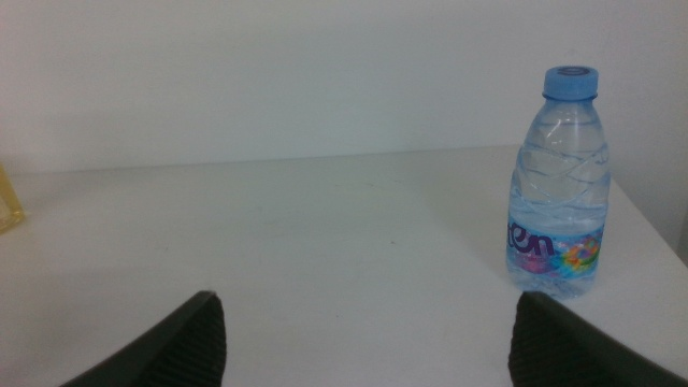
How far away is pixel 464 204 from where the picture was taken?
0.50m

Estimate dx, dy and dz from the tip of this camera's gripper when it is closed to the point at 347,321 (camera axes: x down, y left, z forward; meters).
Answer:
(0.060, 0.000, 0.236)

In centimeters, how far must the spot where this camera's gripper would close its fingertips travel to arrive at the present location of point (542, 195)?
24.5

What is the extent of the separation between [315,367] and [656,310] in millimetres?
237

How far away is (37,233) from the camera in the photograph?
0.54m

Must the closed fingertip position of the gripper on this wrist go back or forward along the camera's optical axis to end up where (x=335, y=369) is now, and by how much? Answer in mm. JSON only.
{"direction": "forward", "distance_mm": 196}

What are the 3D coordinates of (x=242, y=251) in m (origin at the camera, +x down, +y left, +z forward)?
(0.052, 0.090, 0.460)

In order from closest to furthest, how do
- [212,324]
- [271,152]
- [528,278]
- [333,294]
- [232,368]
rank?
[212,324] < [232,368] < [528,278] < [333,294] < [271,152]

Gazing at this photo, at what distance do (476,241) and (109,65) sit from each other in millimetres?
492

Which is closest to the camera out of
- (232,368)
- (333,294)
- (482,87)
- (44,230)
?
(232,368)

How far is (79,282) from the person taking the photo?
0.44 m

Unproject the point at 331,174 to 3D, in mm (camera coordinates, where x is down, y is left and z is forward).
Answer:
(-27, 7, 601)

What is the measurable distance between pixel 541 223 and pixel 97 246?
1.368ft

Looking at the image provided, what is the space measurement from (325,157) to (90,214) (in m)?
0.29

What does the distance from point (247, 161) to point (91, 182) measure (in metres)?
0.21

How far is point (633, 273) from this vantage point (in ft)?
1.22

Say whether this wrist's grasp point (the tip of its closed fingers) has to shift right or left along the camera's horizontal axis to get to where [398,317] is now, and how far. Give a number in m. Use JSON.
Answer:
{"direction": "right", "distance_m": 0.037}

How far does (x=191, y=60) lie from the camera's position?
1.975ft

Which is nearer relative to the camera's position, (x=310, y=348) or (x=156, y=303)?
(x=310, y=348)

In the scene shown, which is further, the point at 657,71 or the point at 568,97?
the point at 657,71

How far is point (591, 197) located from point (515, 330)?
23.6 centimetres

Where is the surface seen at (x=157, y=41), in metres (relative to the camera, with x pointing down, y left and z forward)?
(-0.188, 0.218, 0.593)

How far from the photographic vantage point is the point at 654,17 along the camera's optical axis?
0.54 meters

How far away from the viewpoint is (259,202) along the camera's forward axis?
21.61 inches

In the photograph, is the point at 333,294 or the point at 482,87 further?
the point at 482,87

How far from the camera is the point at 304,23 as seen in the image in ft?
1.87

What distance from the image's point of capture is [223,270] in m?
0.43
